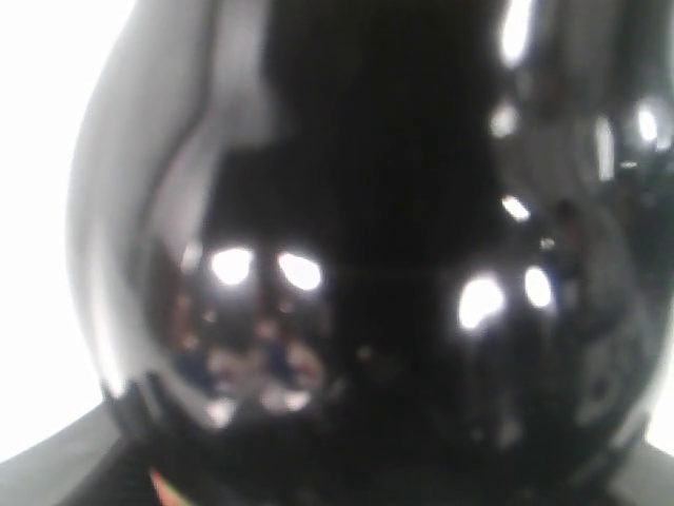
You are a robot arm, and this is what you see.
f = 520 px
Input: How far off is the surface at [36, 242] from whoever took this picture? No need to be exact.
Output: roughly 28 cm
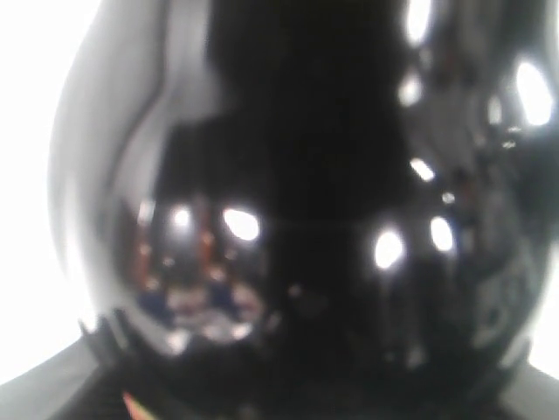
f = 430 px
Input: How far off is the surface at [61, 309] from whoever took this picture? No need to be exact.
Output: roughly 22 cm
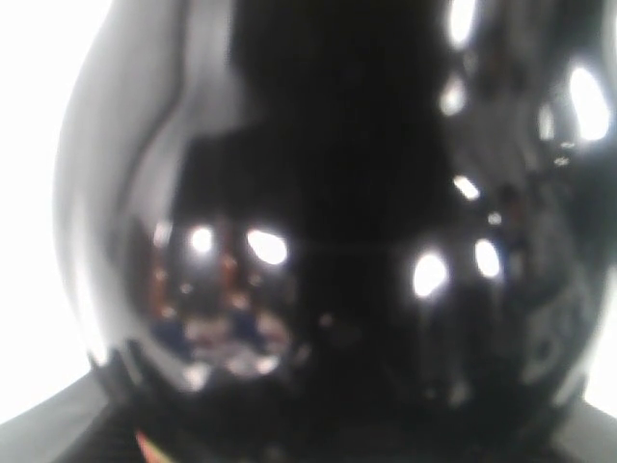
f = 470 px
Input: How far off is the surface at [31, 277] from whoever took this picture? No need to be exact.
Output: roughly 25 cm
